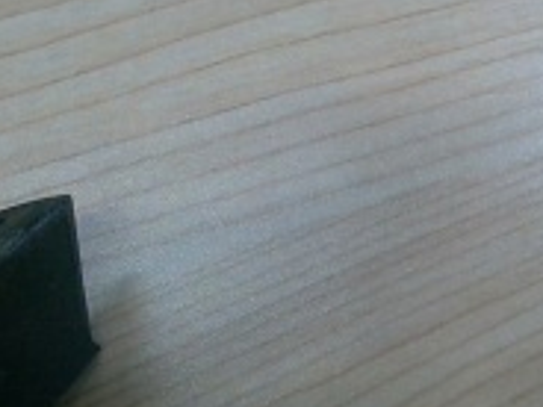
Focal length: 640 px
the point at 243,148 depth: 0.11 meters
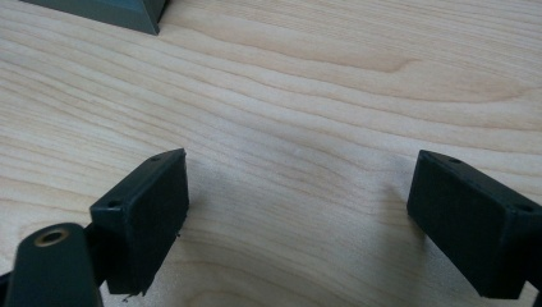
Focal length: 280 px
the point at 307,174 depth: 0.11 meters
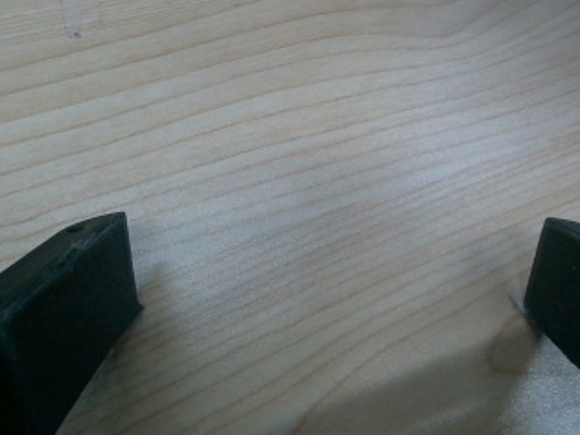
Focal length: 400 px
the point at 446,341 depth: 0.10 meters
